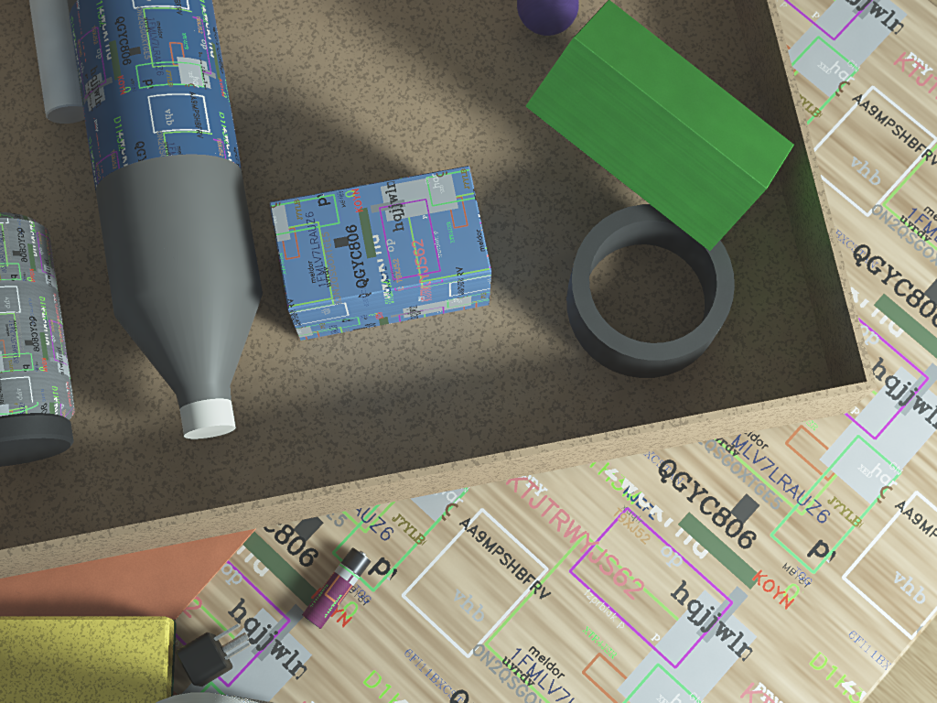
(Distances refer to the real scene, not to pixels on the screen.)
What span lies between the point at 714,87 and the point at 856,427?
0.749 feet

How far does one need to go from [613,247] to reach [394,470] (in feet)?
0.635

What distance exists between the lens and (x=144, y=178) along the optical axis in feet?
2.982

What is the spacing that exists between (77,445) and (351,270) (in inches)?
8.14

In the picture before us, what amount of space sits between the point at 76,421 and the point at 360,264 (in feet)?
0.681

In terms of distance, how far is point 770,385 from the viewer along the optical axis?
3.187 feet

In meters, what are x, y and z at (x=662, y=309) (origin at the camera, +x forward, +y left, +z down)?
(0.983, -0.121, -0.026)

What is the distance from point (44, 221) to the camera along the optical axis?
3.261ft

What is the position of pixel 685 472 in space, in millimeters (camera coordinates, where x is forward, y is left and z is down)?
(964, -133, 74)

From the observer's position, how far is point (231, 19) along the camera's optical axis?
1.027 m

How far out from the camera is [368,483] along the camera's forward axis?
88.3 centimetres

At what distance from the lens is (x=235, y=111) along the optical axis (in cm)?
101.2

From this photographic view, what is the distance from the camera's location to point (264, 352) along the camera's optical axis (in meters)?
0.975

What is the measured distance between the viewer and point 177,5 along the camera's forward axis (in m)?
0.942

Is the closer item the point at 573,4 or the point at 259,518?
the point at 259,518
